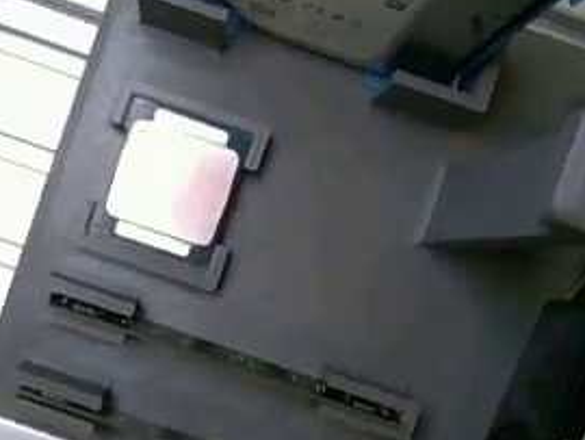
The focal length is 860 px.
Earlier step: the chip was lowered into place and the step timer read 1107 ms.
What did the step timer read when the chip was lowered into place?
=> 1107 ms
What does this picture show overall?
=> It shows a dark gray board with raised holders containing a shiny square chip and long thin circuit sticks.
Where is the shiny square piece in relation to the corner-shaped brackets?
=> It sits between the corner-shaped brackets.
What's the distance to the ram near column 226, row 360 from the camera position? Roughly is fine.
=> 325 millimetres.
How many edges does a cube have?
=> Twelve edges
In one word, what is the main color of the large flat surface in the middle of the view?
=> Gray
